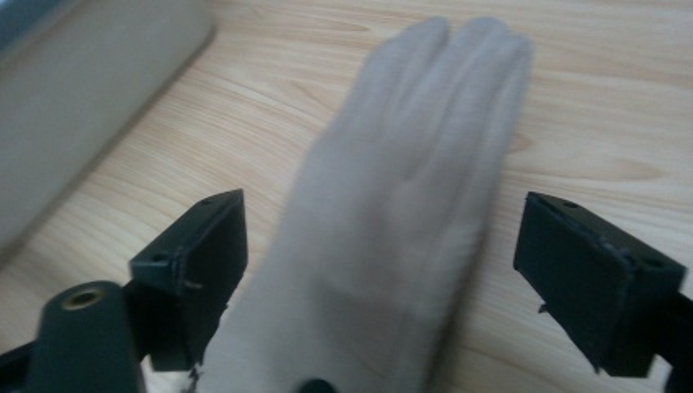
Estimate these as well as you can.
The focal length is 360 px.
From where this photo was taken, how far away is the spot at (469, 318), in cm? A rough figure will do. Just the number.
13

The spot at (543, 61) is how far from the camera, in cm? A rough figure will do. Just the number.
19

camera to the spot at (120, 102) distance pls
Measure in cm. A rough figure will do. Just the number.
22

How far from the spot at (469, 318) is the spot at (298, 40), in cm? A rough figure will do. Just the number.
21

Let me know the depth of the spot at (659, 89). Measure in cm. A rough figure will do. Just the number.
16

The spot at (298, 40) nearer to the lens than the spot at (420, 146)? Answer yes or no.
No

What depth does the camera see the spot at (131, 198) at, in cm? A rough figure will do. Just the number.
21

